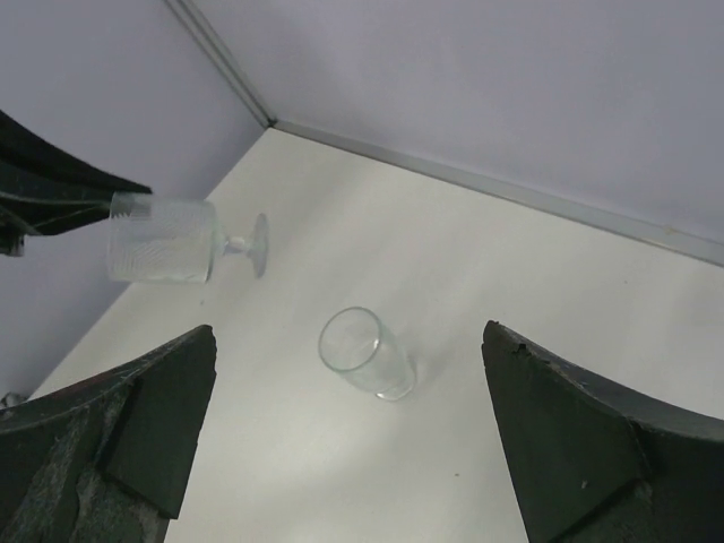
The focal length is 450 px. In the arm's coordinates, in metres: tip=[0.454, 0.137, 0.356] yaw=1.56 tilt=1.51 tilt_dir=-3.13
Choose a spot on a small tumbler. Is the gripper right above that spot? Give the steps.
Small tumbler: at (358, 347)
Where the gripper would land: (499, 498)
Gap right in the image ≈ -0.109 m
Gap up in the image ≈ 0.140 m
Image right, in the arm's axes = (cos(yaw), sin(yaw)) = (cos(1.56), sin(1.56)) = (0.011, 1.000)
Image up, in the arm's axes = (-sin(yaw), cos(yaw)) = (-1.000, 0.011)
Move = gap right × image right + gap up × image up = -0.109 × (0.011, 1.000) + 0.140 × (-1.000, 0.011) = (-0.141, -0.107) m
New position = tip + move = (0.454, 0.137) + (-0.141, -0.107) = (0.313, 0.030) m
Length of the move = √((-0.141)² + (-0.107)²) = 0.177 m
Lined up (within 0.02 m)? 0.177 ≥ 0.02, so no
